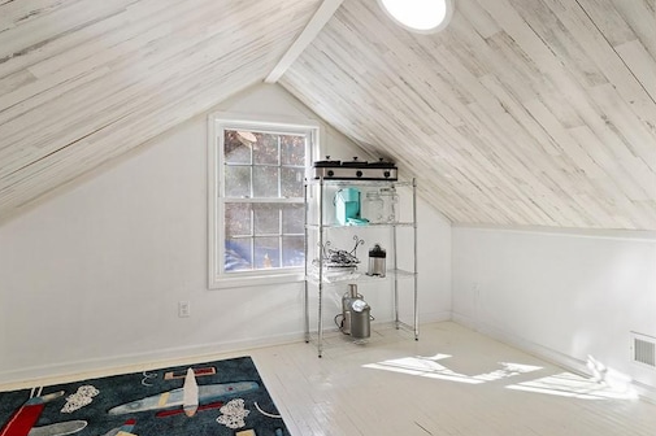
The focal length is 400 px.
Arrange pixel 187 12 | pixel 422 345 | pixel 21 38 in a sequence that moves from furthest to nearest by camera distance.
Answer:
pixel 422 345, pixel 187 12, pixel 21 38

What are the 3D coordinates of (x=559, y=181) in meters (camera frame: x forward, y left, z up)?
(2.25, -1.35, 0.22)

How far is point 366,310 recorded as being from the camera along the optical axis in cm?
330

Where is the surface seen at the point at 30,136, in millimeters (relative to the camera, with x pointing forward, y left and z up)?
(1500, 1087, 299)

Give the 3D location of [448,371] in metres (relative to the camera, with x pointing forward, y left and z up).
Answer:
(2.73, -0.83, -1.05)

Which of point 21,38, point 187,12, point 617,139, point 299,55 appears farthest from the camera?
point 299,55

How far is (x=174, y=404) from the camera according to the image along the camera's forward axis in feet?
7.78

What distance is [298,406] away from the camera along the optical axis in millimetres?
2304

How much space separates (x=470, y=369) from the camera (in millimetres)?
2767

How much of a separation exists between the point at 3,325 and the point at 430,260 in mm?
3331

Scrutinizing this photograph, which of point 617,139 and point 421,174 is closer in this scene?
point 617,139

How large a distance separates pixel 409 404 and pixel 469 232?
6.19 ft

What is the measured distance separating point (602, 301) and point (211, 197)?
286 cm

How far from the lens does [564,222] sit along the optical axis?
2691 mm

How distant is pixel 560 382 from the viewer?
8.35 feet

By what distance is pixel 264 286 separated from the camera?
3339 millimetres

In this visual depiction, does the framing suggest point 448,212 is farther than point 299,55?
Yes

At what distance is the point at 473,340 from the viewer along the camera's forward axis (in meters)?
3.34

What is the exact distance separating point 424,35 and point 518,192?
1.36 metres

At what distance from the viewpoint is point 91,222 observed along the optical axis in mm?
2890

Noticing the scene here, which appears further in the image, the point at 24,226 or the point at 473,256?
the point at 473,256

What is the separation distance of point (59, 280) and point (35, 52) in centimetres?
231

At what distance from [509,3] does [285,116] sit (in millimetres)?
2193
